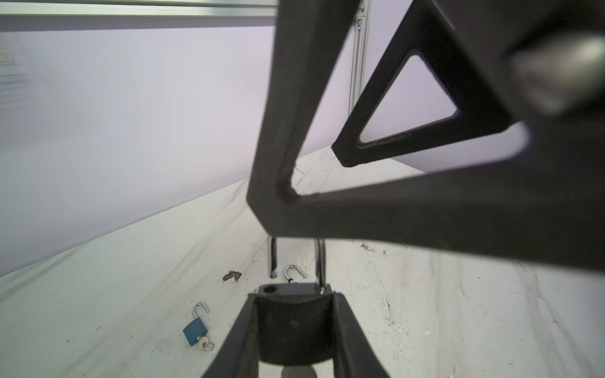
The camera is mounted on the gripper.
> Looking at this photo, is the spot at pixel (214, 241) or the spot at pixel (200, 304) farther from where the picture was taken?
the spot at pixel (214, 241)
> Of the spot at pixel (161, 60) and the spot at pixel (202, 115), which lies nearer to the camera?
the spot at pixel (161, 60)
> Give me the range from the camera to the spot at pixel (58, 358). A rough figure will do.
approx. 11 inches
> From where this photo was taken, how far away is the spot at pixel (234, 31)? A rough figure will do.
approx. 19 inches
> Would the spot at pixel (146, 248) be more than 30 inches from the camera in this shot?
no
